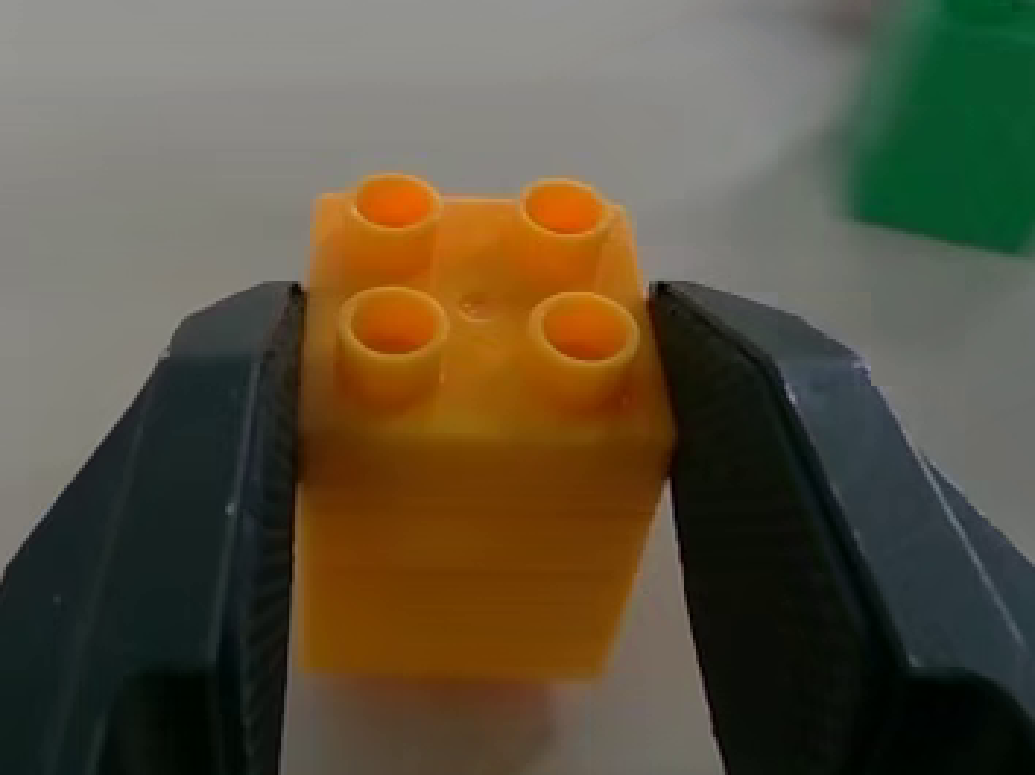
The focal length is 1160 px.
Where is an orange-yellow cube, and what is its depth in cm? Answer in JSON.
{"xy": [475, 451], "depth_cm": 9.3}
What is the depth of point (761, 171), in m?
0.192
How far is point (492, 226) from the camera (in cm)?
10.9
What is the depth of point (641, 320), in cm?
10.2
